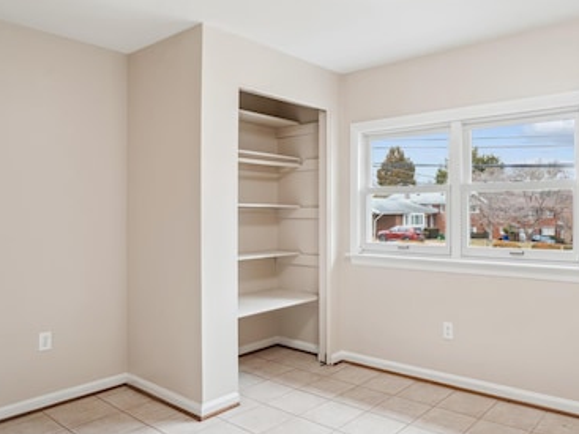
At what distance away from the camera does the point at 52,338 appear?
139 inches

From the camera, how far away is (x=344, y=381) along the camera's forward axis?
11.9 ft

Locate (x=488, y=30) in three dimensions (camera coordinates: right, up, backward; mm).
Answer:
(1315, 1234, -2901)

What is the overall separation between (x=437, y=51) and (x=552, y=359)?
90.4 inches

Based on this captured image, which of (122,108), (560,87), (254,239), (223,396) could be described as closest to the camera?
(560,87)

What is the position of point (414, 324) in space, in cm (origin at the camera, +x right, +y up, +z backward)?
(98, -83, -356)

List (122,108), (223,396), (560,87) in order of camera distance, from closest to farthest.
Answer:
(560,87) → (223,396) → (122,108)

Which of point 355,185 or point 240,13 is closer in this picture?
point 240,13

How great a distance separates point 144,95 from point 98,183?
2.39 ft

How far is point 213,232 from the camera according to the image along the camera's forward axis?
321 centimetres

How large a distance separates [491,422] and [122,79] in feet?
11.7

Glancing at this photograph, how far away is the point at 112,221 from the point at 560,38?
3.40 m

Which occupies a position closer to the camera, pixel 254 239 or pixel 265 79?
pixel 265 79

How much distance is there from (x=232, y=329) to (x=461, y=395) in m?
1.66

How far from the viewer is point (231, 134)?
129 inches

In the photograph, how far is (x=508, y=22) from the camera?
9.05 ft

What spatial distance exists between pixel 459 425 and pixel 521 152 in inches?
71.9

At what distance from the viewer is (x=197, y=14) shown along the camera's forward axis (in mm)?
2996

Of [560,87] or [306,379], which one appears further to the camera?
[306,379]

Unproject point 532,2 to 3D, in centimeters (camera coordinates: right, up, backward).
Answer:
(139, 123, -246)

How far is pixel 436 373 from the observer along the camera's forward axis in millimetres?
3430

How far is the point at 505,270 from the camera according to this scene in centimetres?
300

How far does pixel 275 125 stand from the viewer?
14.9 ft
